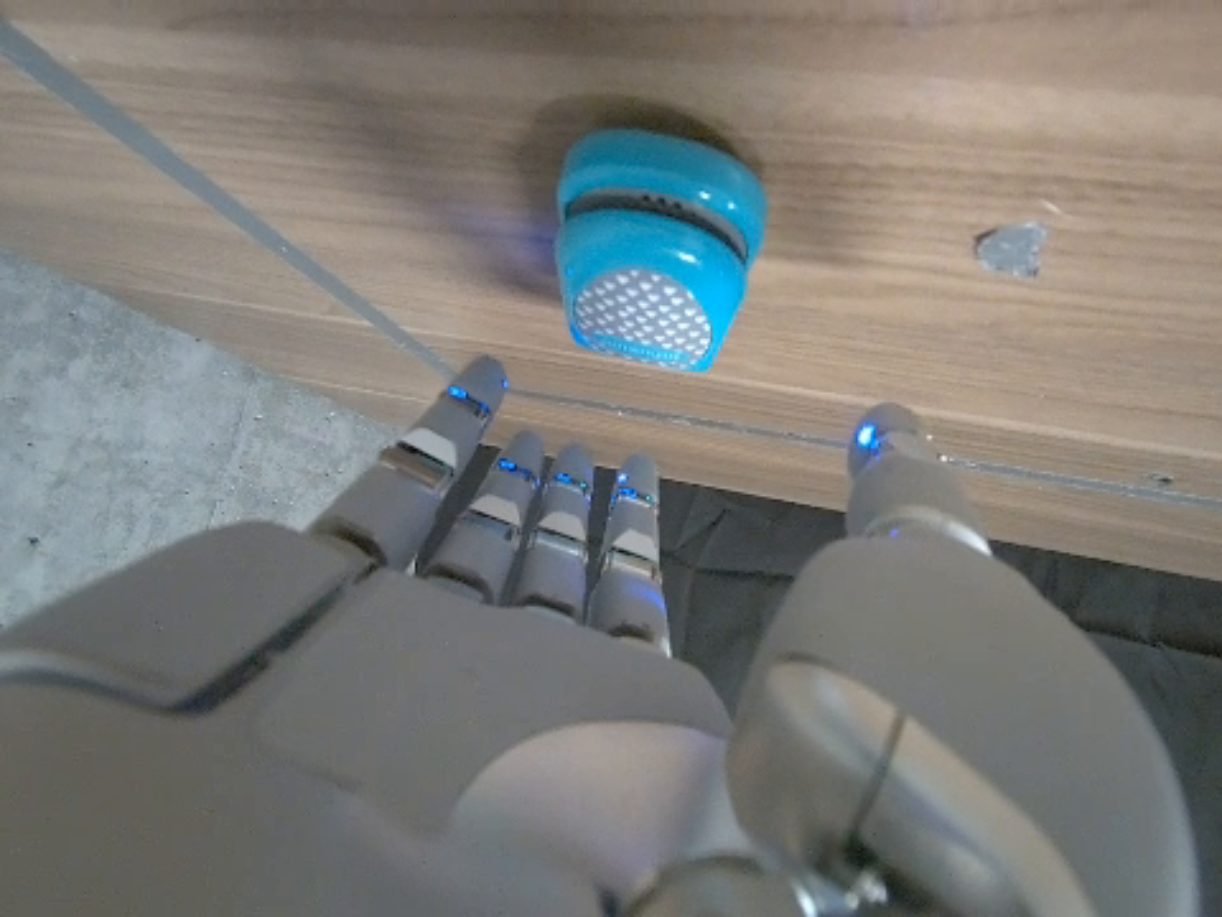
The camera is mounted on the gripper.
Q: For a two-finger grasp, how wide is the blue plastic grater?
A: My estimate is 45 millimeters.
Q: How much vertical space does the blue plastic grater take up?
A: I'd say 33 millimeters.
